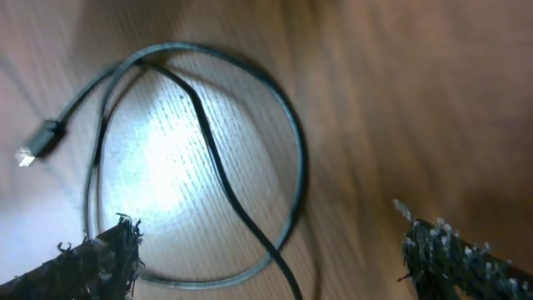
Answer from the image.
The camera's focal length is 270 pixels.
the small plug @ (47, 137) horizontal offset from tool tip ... Left 170 millimetres
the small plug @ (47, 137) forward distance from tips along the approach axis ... 120 millimetres
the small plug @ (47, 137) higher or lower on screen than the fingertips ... Higher
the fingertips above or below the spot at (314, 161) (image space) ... Below
